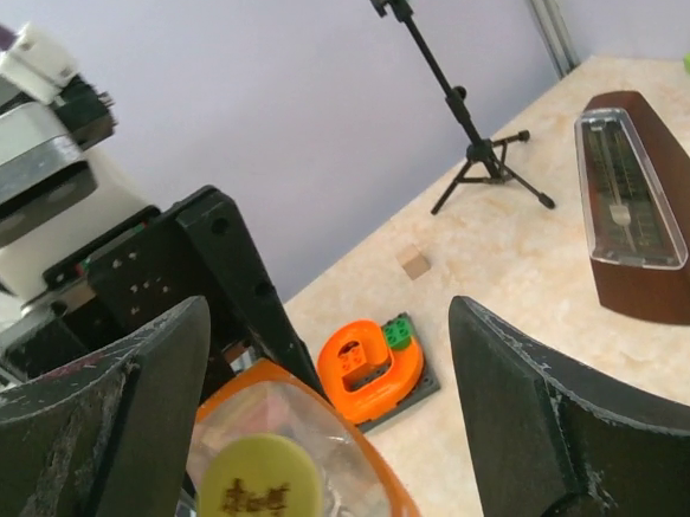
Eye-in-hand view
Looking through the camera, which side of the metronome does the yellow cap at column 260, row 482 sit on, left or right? Left
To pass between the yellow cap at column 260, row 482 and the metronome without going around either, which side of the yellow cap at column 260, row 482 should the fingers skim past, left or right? Right
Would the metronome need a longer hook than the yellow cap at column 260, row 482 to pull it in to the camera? Yes
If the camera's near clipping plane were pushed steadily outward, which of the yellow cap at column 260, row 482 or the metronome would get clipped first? The yellow cap
